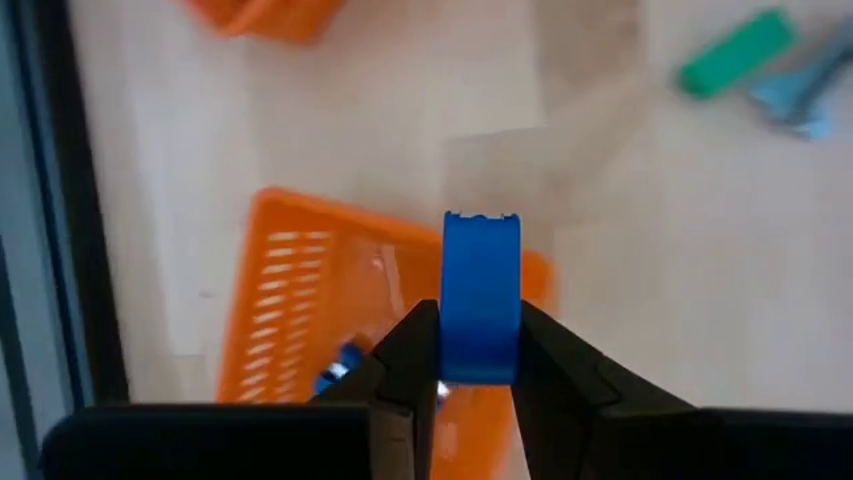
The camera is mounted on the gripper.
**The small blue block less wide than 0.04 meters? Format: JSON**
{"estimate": true}

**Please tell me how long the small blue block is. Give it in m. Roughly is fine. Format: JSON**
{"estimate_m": 0.03}

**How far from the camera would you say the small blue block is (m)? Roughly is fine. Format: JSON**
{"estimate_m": 0.09}

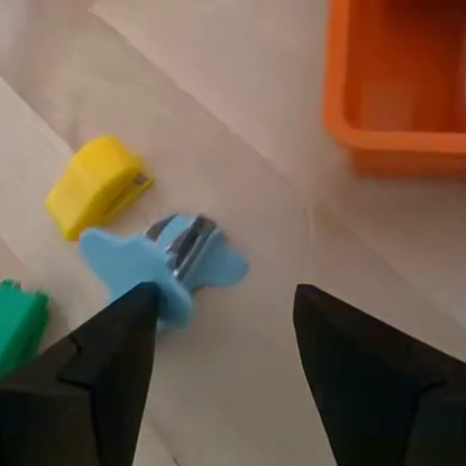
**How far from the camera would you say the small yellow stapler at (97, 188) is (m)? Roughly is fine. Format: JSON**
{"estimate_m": 0.14}

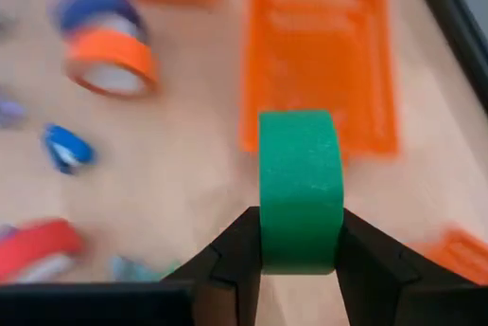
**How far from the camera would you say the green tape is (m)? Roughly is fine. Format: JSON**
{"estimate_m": 0.09}

